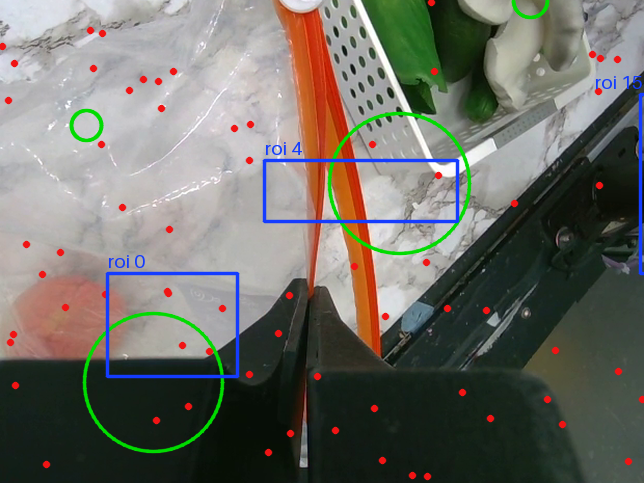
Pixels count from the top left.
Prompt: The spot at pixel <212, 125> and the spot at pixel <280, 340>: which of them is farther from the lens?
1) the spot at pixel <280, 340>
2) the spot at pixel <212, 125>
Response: 2)

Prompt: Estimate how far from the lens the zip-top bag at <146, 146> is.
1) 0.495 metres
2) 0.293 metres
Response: 2)

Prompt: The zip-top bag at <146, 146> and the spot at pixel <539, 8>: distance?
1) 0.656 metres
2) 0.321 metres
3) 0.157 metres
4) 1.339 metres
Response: 2)

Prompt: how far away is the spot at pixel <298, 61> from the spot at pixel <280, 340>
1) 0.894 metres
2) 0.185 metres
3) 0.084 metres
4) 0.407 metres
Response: 3)

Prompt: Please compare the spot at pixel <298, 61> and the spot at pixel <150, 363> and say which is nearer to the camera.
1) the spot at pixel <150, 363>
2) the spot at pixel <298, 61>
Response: 1)

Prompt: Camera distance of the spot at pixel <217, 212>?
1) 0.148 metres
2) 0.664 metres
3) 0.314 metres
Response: 3)

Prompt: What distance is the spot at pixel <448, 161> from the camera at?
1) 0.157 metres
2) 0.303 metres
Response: 2)

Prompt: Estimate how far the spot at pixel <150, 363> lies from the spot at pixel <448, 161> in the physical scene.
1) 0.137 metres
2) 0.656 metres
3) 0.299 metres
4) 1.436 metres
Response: 3)

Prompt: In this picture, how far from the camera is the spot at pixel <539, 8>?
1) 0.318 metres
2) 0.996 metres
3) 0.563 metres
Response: 1)

